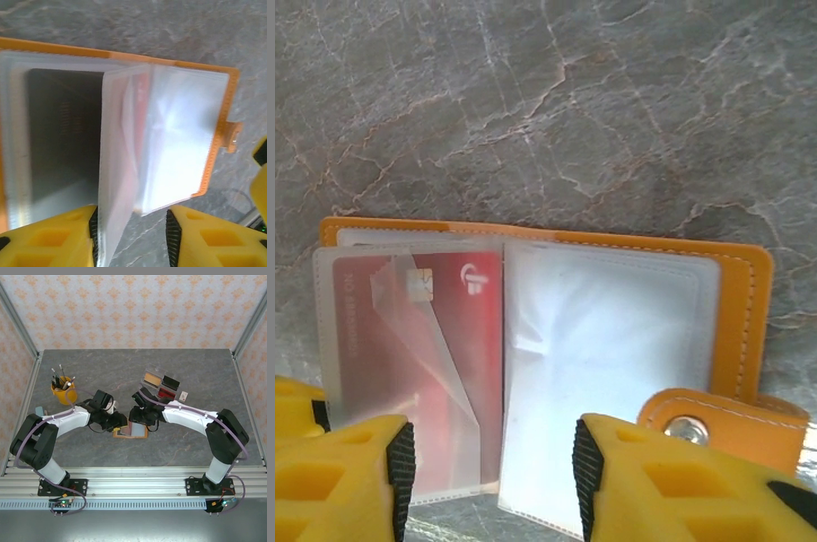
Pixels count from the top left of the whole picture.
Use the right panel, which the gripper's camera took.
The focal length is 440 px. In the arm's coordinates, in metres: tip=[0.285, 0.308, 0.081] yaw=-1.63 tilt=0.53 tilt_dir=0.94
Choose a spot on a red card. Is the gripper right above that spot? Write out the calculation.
Red card: at (459, 373)
Spot straight below the gripper: (567, 350)
Error right in the picture ≈ -0.034 m
Error up in the picture ≈ -0.011 m
Picture right, in the arm's axes = (cos(yaw), sin(yaw)) = (cos(-1.63), sin(-1.63)) = (-0.059, -0.998)
Picture up, in the arm's axes = (-sin(yaw), cos(yaw)) = (0.998, -0.059)
Move = error right * picture right + error up * picture up = -0.034 * (-0.059, -0.998) + (-0.011) * (0.998, -0.059) = (-0.009, 0.035) m
Goal = tip + move = (0.285, 0.308) + (-0.009, 0.035) = (0.276, 0.343) m
Length of the move = sqrt((-0.009)^2 + 0.035^2) = 0.036 m
Lined up (within 0.02 m)? 0.036 >= 0.02, so no
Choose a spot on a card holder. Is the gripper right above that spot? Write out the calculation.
Card holder: at (745, 296)
Spot straight below the gripper: (567, 350)
Error right in the picture ≈ 0.049 m
Error up in the picture ≈ 0.022 m
Picture right, in the arm's axes = (cos(yaw), sin(yaw)) = (cos(-1.63), sin(-1.63)) = (-0.059, -0.998)
Picture up, in the arm's axes = (-sin(yaw), cos(yaw)) = (0.998, -0.059)
Move = error right * picture right + error up * picture up = 0.049 * (-0.059, -0.998) + 0.022 * (0.998, -0.059) = (0.019, -0.050) m
Goal = tip + move = (0.285, 0.308) + (0.019, -0.050) = (0.304, 0.258) m
Length of the move = sqrt(0.019^2 + (-0.050)^2) = 0.053 m
Lined up (within 0.02 m)? 0.053 >= 0.02, so no
